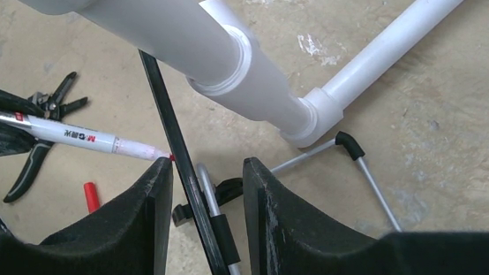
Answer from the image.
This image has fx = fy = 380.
**which way to nudge the arm for the marker seen at (x=78, y=136), left or right**
Left.

**Guess how far the marker seen at (x=78, y=136) is from the lens.**
18.8 centimeters.

